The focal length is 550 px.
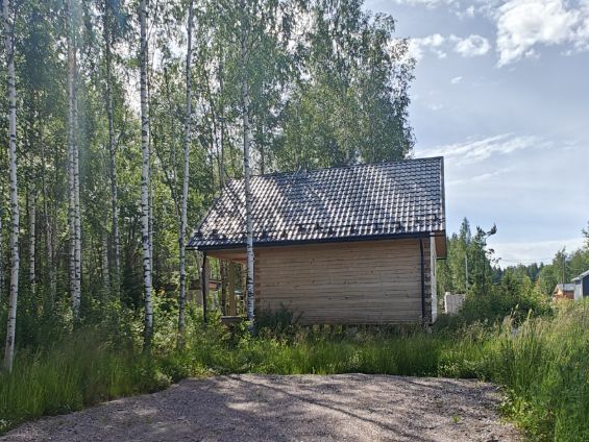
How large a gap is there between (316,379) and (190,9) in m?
7.84

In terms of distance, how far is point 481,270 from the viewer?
27.4 meters

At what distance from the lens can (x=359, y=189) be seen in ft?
48.5

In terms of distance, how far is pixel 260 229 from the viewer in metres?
13.7

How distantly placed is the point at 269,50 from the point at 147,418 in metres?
8.86

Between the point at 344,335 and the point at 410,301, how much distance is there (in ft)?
5.53

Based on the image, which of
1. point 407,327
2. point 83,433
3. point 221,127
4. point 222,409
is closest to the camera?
point 83,433

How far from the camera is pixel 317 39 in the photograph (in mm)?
15462

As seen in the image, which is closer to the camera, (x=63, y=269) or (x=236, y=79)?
(x=236, y=79)

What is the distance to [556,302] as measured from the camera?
427 inches

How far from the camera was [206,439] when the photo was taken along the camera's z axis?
4932 mm

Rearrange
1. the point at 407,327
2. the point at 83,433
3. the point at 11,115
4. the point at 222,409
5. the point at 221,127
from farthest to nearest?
1. the point at 221,127
2. the point at 407,327
3. the point at 11,115
4. the point at 222,409
5. the point at 83,433

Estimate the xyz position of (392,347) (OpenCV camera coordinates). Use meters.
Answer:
(1.55, 2.04, 8.97)

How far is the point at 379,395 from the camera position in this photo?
258 inches

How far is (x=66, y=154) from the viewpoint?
16278mm

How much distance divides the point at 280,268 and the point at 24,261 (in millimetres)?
13581

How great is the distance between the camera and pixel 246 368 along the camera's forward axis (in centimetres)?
887

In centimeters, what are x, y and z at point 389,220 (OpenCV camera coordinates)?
(214, -1, 1279)

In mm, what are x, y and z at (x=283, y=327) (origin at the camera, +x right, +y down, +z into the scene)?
(-285, 2307, 11830)

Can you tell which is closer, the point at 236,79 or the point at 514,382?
the point at 514,382

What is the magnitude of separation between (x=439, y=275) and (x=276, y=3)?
28052 millimetres

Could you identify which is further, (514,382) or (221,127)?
(221,127)

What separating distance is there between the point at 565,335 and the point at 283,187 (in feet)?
34.3
